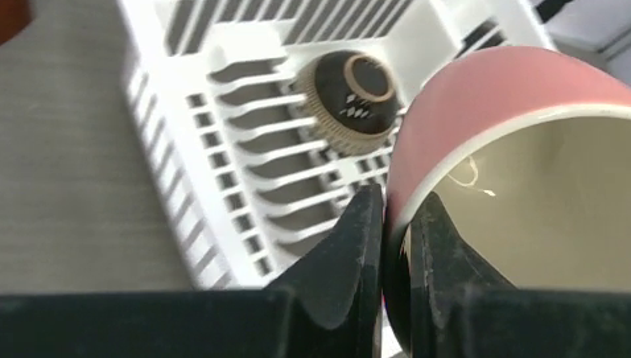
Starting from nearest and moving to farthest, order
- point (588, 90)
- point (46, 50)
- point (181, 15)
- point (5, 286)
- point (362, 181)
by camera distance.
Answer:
point (588, 90)
point (5, 286)
point (181, 15)
point (46, 50)
point (362, 181)

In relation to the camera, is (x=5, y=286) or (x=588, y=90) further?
(x=5, y=286)

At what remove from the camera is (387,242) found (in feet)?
0.400

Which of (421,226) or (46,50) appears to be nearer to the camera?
(421,226)

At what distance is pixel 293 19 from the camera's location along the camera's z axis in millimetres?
531

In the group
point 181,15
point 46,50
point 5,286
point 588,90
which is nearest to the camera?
point 588,90

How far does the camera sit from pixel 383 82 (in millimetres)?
554

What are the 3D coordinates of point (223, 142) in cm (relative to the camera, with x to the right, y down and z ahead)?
(-7.9, -3.4, 52.3)

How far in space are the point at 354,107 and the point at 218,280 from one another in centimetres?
20.0

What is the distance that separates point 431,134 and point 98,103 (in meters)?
0.434

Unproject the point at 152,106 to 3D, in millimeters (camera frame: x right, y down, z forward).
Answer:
(-125, -58, 466)

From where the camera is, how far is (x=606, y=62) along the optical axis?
93.6 centimetres

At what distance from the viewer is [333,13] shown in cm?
54.7

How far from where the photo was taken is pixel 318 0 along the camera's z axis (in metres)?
0.516

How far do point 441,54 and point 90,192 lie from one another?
34.8cm

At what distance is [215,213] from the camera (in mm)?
347

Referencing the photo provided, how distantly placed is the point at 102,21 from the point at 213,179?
265mm

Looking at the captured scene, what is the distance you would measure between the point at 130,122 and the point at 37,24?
11.3cm

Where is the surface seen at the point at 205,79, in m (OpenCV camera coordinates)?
(-0.097, -0.090, 0.529)

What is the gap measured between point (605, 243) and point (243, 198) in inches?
15.12

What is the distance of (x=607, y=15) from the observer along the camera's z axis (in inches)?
33.60

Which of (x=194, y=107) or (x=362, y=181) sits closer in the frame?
(x=194, y=107)

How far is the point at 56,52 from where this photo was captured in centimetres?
50.7
